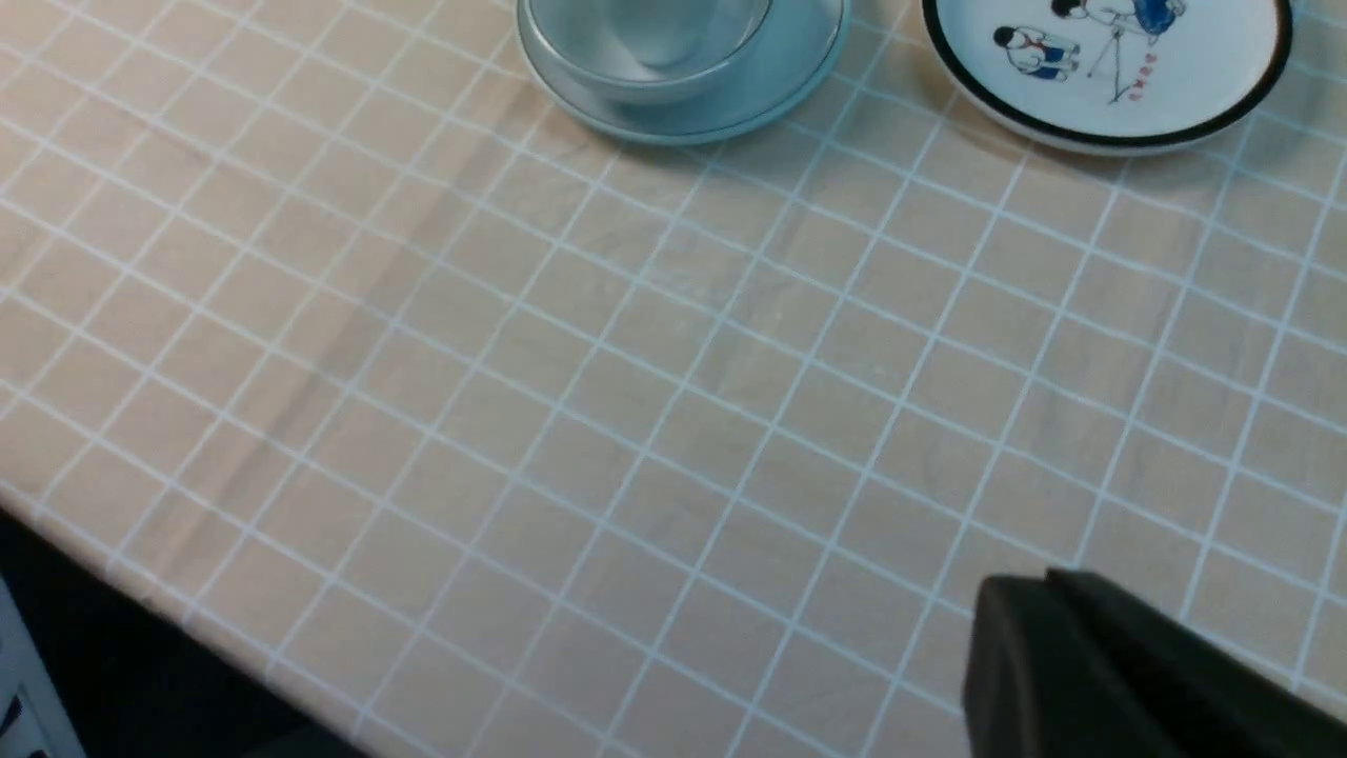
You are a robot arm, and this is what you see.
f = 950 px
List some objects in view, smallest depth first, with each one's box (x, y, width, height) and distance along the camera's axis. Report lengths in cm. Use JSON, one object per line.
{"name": "white plate", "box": [923, 0, 368, 155], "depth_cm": 51.1}
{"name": "white plate", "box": [518, 0, 333, 145], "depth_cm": 51.5}

